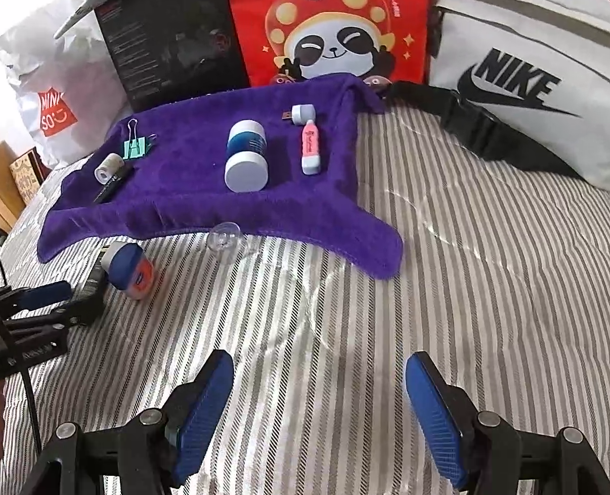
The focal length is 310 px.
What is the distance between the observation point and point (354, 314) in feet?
0.598

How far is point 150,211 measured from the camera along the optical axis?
23.3 cm

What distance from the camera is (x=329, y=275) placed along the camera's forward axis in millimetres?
202

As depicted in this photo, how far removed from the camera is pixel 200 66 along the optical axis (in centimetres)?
36.7

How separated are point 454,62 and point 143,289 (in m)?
0.388

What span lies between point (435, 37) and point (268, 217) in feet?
0.983

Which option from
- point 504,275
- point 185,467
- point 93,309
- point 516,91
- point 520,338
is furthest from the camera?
point 516,91

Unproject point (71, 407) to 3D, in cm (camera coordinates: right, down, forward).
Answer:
(-18.1, 11.6, 16.4)

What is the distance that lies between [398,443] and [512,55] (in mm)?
350

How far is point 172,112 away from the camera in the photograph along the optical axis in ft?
1.228

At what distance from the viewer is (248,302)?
0.200m

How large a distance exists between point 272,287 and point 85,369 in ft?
0.540

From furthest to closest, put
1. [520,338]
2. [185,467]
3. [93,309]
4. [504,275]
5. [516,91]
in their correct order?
1. [516,91]
2. [93,309]
3. [504,275]
4. [520,338]
5. [185,467]

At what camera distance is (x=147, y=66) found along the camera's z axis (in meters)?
0.363

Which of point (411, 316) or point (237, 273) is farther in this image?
point (237, 273)

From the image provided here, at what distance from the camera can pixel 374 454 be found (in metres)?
0.129

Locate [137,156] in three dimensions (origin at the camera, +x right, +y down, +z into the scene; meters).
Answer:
(-0.216, -0.122, 0.351)

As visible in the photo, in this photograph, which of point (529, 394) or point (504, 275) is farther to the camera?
point (504, 275)

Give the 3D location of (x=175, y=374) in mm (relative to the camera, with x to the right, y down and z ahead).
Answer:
(-83, 79, 174)

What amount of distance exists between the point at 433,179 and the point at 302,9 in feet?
0.814

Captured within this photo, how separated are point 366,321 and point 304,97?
0.270 m

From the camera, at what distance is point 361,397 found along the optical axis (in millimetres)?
150

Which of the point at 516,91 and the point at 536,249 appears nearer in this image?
the point at 536,249
